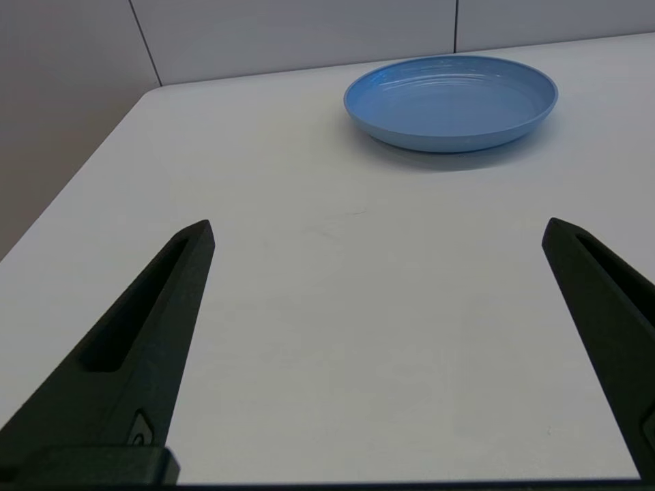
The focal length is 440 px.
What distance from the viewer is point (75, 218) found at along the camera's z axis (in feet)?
1.245

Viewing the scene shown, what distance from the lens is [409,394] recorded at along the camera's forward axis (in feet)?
0.699

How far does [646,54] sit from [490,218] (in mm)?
384

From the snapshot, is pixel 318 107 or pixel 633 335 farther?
pixel 318 107

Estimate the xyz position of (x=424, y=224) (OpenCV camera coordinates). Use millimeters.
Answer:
(70, -15, 313)

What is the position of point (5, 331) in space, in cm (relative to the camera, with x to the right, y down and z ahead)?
(-20.4, 5.4, 28.7)

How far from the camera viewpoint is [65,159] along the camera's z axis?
0.686 metres

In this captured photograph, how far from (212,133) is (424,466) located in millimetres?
397

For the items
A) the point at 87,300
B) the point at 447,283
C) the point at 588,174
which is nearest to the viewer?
the point at 447,283

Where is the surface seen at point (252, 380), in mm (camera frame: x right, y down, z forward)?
(-39, 71, 233)

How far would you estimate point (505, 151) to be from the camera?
373 millimetres

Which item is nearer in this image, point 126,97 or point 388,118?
point 388,118

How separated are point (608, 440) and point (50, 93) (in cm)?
72.8

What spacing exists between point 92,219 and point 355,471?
0.997 feet

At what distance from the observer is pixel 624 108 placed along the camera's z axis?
409 millimetres

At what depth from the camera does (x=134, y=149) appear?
0.470 m

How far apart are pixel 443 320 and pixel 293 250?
0.116m

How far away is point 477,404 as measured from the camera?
203 mm

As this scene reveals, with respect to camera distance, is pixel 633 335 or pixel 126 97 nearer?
pixel 633 335

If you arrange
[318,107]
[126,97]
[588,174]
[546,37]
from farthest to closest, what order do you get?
[126,97] → [546,37] → [318,107] → [588,174]

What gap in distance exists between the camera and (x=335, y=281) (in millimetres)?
281

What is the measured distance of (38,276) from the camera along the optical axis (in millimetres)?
326

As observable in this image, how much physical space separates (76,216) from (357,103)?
0.917 feet
